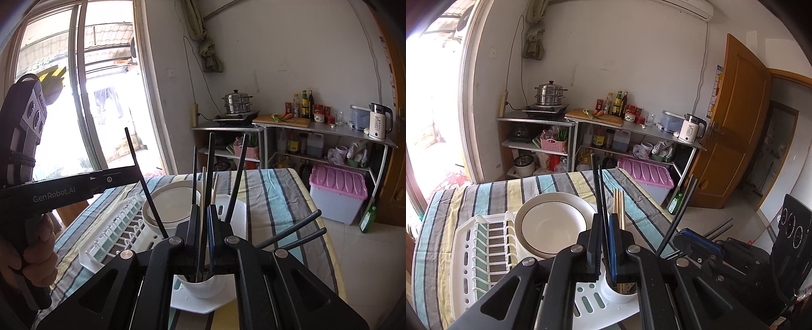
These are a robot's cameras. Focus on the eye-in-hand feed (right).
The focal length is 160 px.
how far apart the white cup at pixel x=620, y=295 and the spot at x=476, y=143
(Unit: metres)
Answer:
1.33 m
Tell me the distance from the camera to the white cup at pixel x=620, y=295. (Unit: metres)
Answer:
0.18 m
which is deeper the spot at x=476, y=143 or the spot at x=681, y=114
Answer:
the spot at x=681, y=114
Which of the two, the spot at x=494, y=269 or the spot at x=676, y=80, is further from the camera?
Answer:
the spot at x=676, y=80
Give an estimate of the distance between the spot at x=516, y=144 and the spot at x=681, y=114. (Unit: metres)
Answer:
1.68 m
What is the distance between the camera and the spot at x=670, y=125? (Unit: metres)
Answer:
1.31 m
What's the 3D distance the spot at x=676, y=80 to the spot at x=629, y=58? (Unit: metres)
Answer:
0.52 m
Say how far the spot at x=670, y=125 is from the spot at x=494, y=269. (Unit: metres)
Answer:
1.52 m
